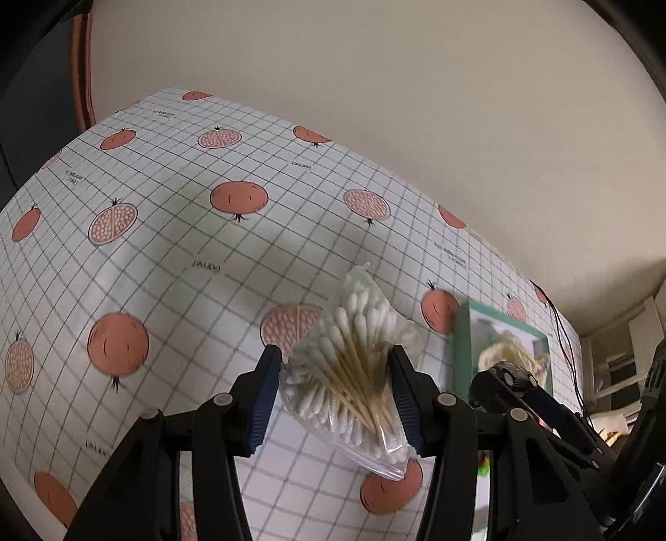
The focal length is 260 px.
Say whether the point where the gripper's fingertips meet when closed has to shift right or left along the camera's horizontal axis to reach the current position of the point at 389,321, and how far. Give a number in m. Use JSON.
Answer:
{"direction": "right", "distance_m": 0.028}

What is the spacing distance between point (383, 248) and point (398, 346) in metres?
0.230

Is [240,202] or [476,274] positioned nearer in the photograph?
[240,202]

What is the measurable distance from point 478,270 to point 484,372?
29.3 cm

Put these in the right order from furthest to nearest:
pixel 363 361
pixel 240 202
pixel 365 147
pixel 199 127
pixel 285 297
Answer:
pixel 365 147 → pixel 199 127 → pixel 240 202 → pixel 285 297 → pixel 363 361

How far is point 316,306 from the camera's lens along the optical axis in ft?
0.837

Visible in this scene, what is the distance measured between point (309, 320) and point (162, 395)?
15.6cm

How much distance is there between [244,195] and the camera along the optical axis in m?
0.291

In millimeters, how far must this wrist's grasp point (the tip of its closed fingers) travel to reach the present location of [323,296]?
134

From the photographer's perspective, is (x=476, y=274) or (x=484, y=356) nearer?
(x=484, y=356)

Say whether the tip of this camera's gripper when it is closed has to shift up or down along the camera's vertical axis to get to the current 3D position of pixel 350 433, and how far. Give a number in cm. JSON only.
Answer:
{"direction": "down", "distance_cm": 3.8}

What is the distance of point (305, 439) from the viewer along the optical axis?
0.626 ft

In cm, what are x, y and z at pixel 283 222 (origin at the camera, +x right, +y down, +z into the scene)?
(-5.6, -7.5, 29.1)

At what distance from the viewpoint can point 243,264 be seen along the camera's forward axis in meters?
0.249

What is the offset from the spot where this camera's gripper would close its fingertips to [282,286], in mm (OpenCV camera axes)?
(-49, -34, 122)

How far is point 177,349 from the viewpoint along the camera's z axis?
0.190 m

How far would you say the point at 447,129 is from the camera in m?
0.367

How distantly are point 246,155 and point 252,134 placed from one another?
0.070 m

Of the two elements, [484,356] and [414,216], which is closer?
[484,356]

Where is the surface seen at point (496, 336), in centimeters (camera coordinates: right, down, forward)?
(24.5, 7.5, 31.7)

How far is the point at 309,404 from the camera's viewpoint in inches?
4.53

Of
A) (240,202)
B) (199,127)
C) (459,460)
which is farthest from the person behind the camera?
(199,127)

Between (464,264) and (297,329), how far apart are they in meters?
0.290

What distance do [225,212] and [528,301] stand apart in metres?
0.546

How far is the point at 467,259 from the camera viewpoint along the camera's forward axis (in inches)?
14.98

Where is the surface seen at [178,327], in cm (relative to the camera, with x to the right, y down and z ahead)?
(-13.8, 3.7, 19.9)

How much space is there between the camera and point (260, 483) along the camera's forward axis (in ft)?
0.522
